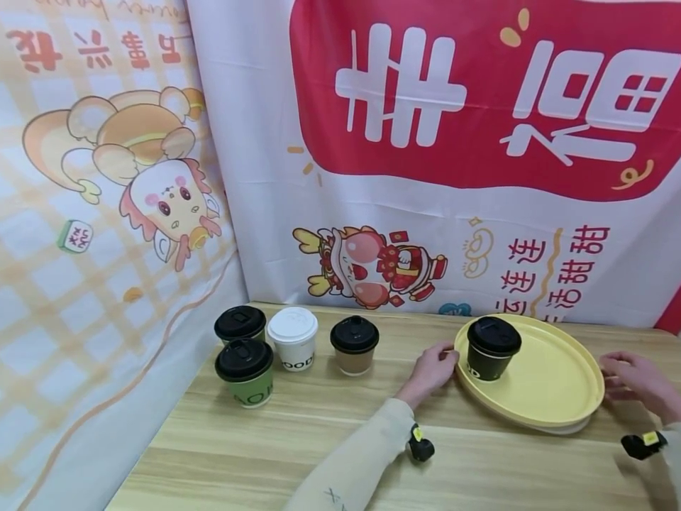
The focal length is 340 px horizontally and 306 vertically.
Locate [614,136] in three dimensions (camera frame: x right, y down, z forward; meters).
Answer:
(0.446, -0.217, 0.516)

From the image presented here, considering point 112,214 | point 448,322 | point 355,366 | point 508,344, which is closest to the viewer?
point 112,214

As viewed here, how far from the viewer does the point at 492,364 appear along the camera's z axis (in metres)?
0.579

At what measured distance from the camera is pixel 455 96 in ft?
1.732

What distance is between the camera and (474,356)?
60.0 centimetres

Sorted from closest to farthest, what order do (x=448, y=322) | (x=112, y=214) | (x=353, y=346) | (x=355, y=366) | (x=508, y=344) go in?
(x=112, y=214)
(x=508, y=344)
(x=353, y=346)
(x=355, y=366)
(x=448, y=322)

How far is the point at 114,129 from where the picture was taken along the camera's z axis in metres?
0.490

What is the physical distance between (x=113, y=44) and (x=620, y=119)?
72.9cm

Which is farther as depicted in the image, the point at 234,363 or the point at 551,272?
the point at 551,272

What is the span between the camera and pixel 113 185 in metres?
0.488

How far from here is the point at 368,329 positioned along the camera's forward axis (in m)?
0.623

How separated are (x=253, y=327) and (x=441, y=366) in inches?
13.55

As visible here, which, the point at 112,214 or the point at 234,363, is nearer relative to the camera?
the point at 112,214

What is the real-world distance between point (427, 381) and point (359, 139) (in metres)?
0.476

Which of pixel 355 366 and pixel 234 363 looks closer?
pixel 234 363

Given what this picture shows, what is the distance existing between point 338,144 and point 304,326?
1.223 ft

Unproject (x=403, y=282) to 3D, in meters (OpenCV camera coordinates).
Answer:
(0.147, 0.069, 0.777)

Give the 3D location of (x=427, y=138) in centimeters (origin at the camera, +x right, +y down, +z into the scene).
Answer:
(15.0, -22.2, 57.2)

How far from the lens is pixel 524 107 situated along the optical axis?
0.535 metres

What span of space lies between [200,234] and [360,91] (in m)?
0.397

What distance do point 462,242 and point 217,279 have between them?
0.516m

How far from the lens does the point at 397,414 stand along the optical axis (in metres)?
0.498

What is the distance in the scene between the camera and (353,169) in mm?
632
